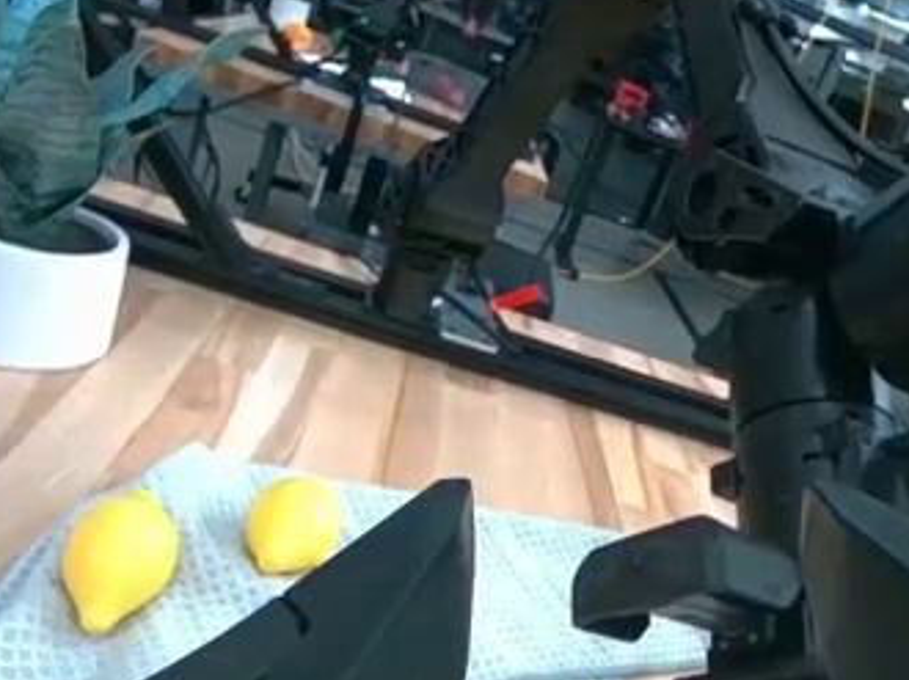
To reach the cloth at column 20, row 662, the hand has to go left.
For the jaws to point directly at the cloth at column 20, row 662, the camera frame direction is down.
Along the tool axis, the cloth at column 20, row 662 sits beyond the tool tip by 18.0 cm.
